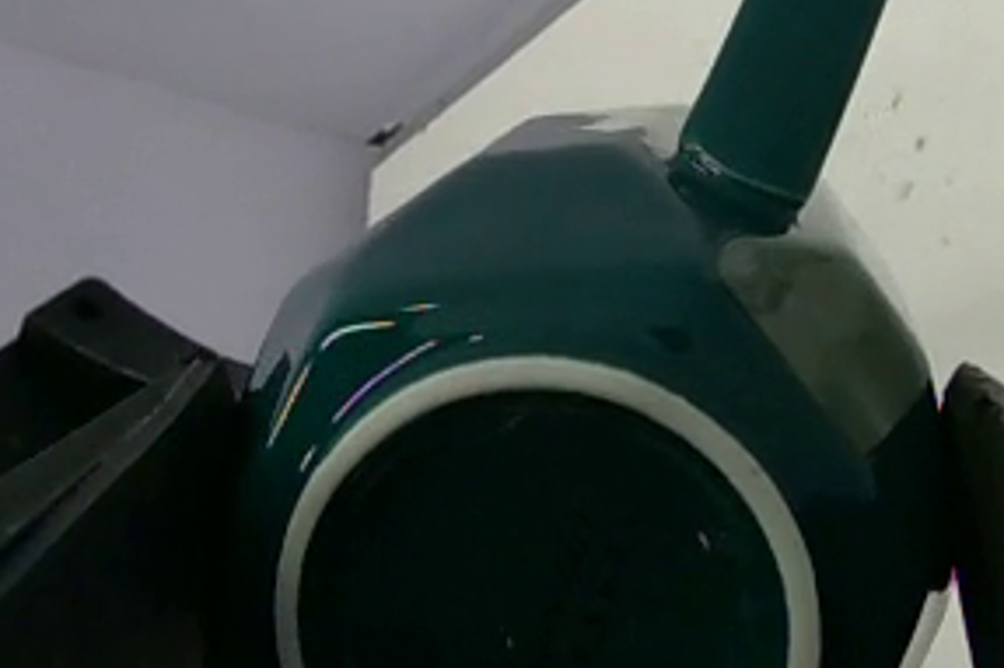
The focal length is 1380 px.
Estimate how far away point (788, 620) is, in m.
0.116
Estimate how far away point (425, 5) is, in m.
0.946
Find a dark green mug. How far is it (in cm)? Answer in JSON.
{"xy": [585, 519], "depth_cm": 11.8}
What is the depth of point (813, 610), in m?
0.115
